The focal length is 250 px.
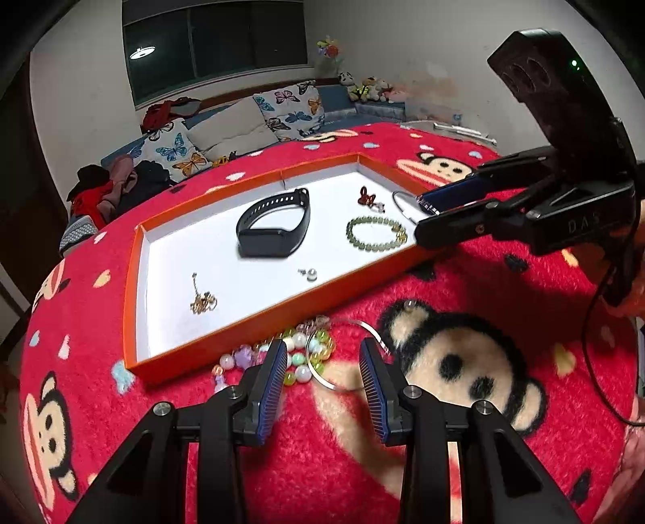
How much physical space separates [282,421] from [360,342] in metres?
0.069

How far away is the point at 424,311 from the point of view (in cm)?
16.5

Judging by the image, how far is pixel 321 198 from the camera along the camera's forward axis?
0.901 ft

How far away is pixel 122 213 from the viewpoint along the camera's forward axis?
3.100ft

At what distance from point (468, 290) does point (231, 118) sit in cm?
181.7

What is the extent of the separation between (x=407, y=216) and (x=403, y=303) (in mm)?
117

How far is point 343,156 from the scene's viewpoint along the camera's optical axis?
30.4 cm

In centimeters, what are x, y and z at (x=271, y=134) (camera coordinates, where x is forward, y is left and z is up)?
(156.6, 37.8, 107.1)

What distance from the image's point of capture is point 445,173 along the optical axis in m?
0.338

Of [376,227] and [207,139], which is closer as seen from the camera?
[376,227]

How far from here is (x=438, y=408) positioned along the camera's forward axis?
64 millimetres

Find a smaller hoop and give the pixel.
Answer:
(343, 355)

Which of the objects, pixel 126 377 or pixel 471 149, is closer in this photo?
pixel 126 377

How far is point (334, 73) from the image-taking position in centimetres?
200.3

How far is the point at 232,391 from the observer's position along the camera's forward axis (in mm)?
78

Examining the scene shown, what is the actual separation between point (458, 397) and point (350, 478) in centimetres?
7.8

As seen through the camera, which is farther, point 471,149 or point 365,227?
point 471,149

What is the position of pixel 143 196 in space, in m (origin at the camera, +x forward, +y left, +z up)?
(0.984, 0.939, 0.441)
